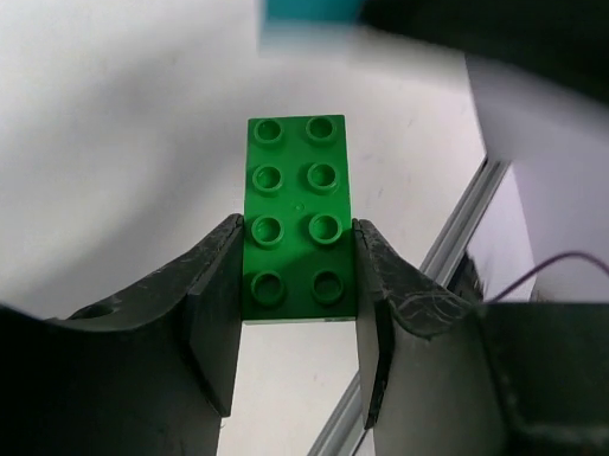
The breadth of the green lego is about 3.1 centimeters.
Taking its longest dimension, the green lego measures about 6.3 centimeters.
